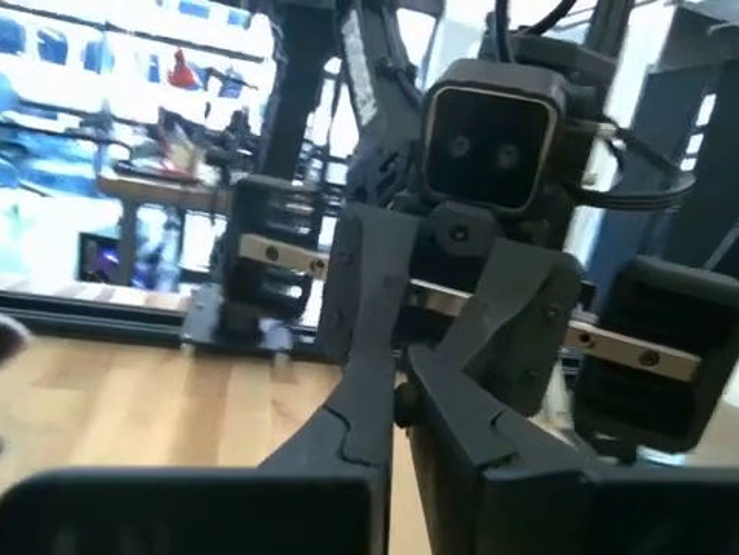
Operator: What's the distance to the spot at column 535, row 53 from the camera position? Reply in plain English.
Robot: Depth: 22.4 centimetres.
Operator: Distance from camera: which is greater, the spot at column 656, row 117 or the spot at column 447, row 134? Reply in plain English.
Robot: I think the spot at column 656, row 117.
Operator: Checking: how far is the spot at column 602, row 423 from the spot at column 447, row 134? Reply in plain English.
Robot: Roughly 11.7 centimetres.
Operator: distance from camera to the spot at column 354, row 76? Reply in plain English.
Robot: Estimated at 31.3 centimetres.
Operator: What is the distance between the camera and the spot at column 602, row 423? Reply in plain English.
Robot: Roughly 17.7 centimetres from the viewpoint.
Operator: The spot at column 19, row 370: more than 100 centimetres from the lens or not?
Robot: no
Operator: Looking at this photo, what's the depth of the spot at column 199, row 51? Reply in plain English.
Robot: That's 345.9 centimetres.
